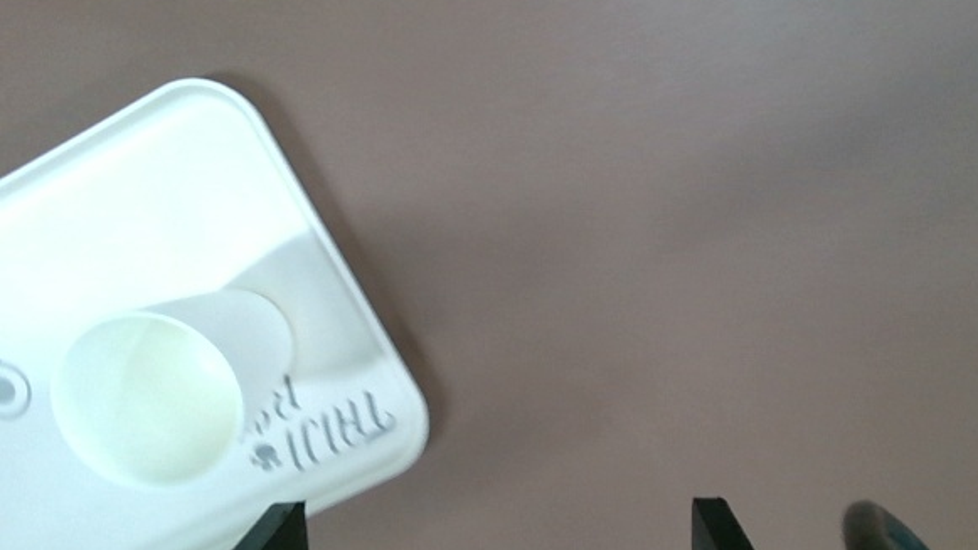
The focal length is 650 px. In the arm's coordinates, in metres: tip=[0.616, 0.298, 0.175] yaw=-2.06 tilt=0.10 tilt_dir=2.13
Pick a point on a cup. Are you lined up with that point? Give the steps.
Cup: pixel (159, 387)
Where the gripper would land: (534, 322)
Gap right in the image ≈ -0.170 m
Gap up in the image ≈ -0.018 m
Image right, in the arm's axes = (cos(yaw), sin(yaw)) = (cos(-2.06), sin(-2.06)) = (-0.470, -0.883)
Image up, in the arm's axes = (-sin(yaw), cos(yaw)) = (0.883, -0.470)
Move = gap right × image right + gap up × image up = -0.170 × (-0.470, -0.883) + (-0.018) × (0.883, -0.470) = (0.064, 0.159) m
New position = tip + move = (0.616, 0.298) + (0.064, 0.159) = (0.680, 0.457) m
Length of the move = √(0.064² + 0.159²) = 0.171 m
Lined up (within 0.02 m)? 0.171 ≥ 0.02, so no
